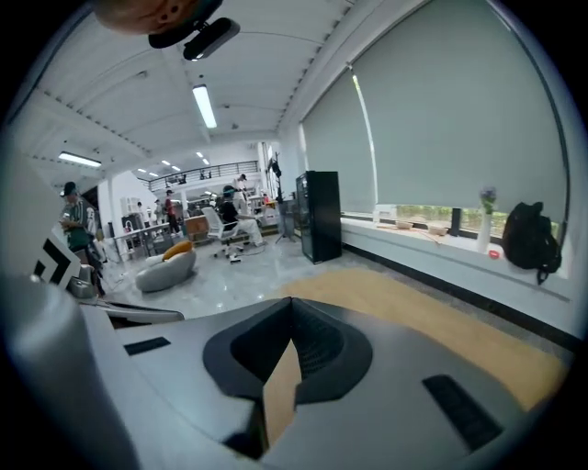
Give me the depth of the spot at 247,253.
[a] 7 ft
[b] 4 ft
[c] 2 ft
=> [a]
Which object lies further away from the lens, the spot at 317,243 or the spot at 327,170?
[a] the spot at 317,243
[b] the spot at 327,170
=> [b]
Check: the spot at 199,244 nearer than 6 ft to camera?
[a] No
[b] Yes
=> [a]
How far from the spot at 290,115 is the spot at 247,253?
[a] 44 ft
[b] 10 ft
[c] 21 ft
=> [b]
Tell me the distance between the camera and the spot at 318,113.
[a] 3 ft
[b] 5 ft
[c] 7 ft
[d] 9 ft
=> [c]
how far between the spot at 327,170 and the spot at 199,244
[a] 11 ft
[b] 22 ft
[c] 3 ft
[d] 6 ft
=> [a]
Checking: how far is the spot at 212,135 from my camera right now?
[a] 15 ft
[b] 6 ft
[c] 24 ft
[d] 9 ft
=> [d]
